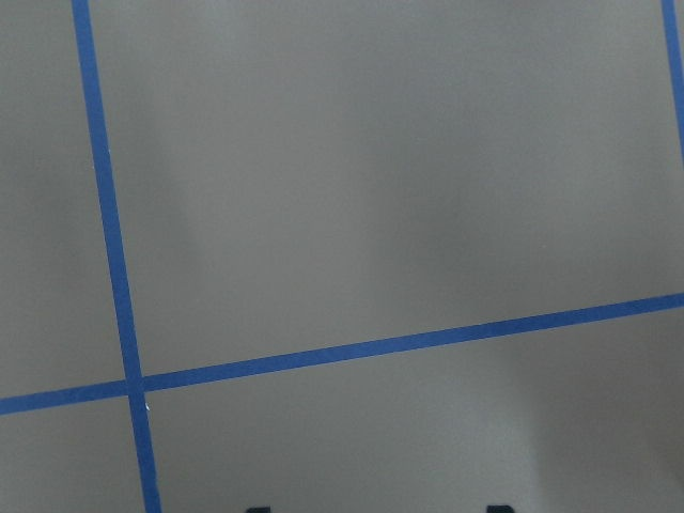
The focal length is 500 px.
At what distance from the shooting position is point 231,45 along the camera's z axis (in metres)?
0.320

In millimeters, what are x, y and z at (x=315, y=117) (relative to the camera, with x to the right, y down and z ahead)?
(-17, -93, 327)

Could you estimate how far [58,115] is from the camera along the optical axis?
0.310 metres

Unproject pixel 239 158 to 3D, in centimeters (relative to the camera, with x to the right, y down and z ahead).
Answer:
(-6.6, -6.5, 32.2)

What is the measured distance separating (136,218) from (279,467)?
18.7cm

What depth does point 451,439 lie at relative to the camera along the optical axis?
0.338 metres

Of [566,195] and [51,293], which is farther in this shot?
[566,195]

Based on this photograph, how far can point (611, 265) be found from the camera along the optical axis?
35.0cm

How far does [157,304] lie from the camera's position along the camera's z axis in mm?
318

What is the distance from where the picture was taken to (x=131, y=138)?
1.032 ft

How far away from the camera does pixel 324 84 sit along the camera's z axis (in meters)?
0.327

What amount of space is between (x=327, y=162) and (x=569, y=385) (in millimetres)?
228

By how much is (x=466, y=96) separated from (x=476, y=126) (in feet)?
0.070

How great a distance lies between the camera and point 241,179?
32.2cm

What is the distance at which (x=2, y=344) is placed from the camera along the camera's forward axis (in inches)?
12.13

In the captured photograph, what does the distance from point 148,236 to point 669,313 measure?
0.364 meters

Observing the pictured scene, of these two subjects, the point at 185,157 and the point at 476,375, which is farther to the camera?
the point at 476,375

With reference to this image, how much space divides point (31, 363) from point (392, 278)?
236 mm

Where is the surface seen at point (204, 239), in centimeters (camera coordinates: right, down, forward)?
(-8.9, -1.2, 32.0)

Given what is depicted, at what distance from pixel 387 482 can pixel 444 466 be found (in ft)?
0.132
